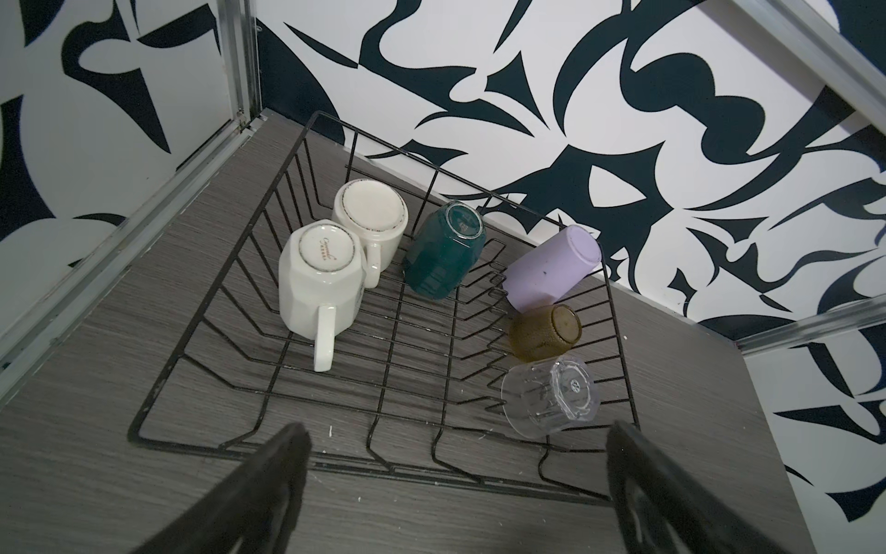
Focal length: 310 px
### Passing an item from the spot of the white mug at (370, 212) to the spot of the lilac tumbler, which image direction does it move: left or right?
right

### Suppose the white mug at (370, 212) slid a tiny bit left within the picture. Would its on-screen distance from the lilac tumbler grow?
yes

